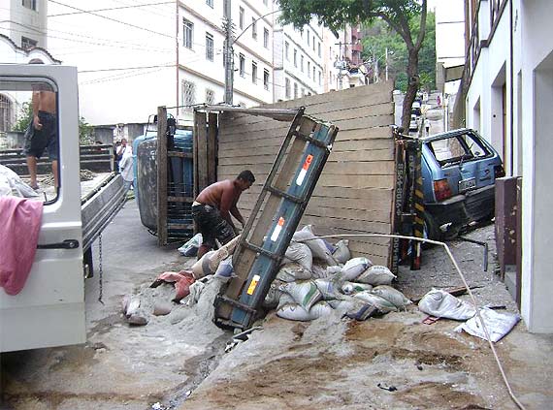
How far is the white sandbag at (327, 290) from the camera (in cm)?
521.9
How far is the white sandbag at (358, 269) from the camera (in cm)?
558.2
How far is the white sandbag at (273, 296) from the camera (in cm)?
528.1
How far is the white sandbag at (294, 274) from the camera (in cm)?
543.0
